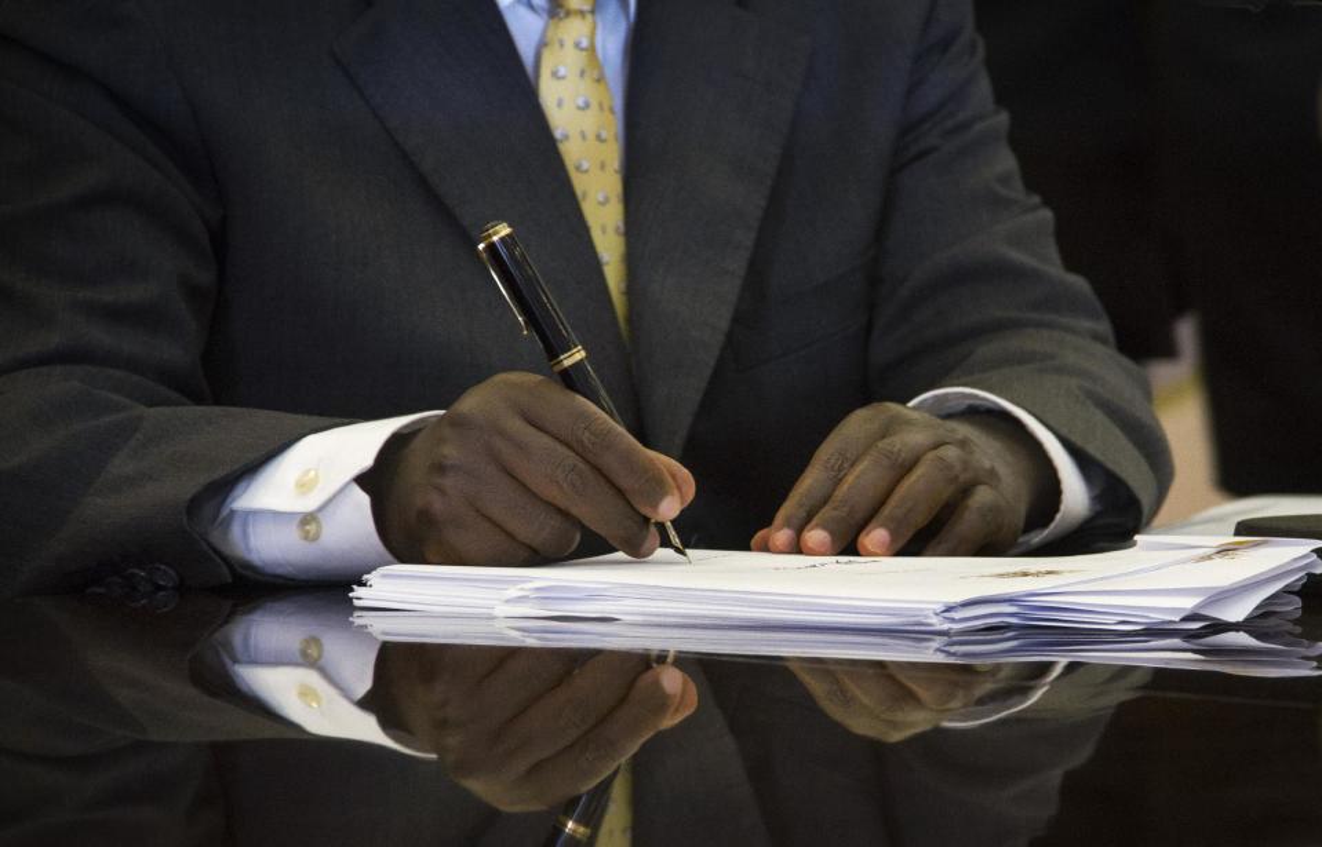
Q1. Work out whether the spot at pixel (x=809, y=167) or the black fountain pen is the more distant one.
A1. the spot at pixel (x=809, y=167)

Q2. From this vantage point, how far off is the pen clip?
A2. about 89 cm

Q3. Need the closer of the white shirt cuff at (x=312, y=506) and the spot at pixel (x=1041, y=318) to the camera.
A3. the white shirt cuff at (x=312, y=506)

